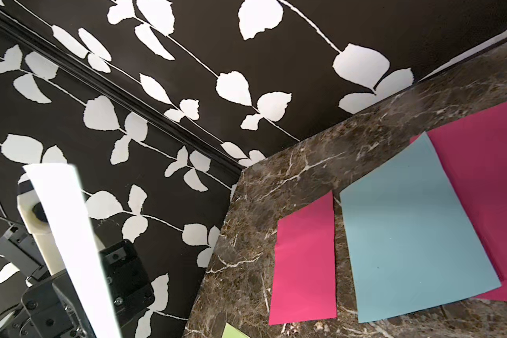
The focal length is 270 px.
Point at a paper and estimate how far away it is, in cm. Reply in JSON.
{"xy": [420, 264], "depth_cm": 30.3}
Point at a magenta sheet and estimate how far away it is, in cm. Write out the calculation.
Location: (305, 246)
Edges: (300, 209), (302, 320)
Apparent size = √((302 - 300)² + (320 - 209)²) = 111 px
True size ≈ 20.0 cm
Distance = focal length × true size / apparent size = 270 × 20.0 / 111 = 48.6 cm
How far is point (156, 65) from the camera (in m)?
0.65
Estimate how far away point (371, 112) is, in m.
0.48
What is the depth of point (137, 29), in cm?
57.1
